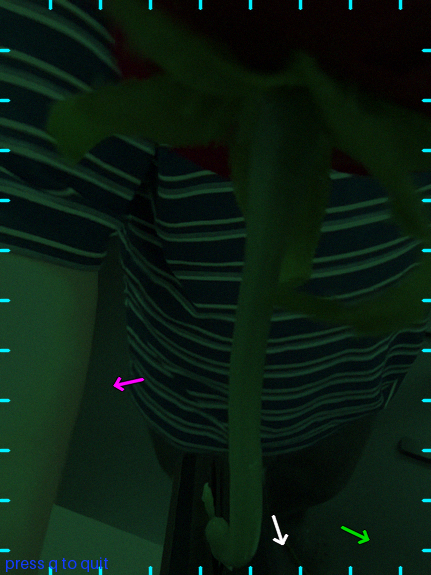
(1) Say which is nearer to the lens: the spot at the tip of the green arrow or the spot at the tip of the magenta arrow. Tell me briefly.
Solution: That's the spot at the tip of the green arrow.
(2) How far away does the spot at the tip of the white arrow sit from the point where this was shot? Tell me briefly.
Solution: It's about 1.06 m away.
